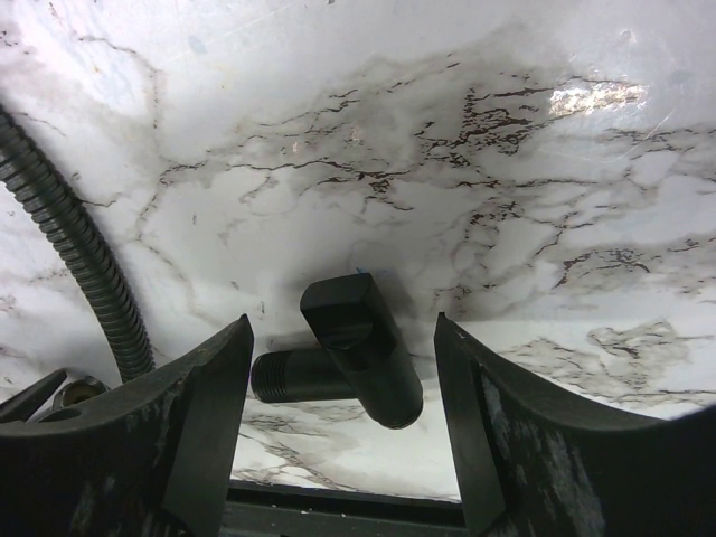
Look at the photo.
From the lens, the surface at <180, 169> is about 14 cm away.
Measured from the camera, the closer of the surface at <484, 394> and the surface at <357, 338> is the surface at <484, 394>.
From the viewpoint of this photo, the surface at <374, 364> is 14 cm away.
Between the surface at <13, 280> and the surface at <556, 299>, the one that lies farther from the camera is the surface at <13, 280>.
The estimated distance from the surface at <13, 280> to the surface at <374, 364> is 16 cm.
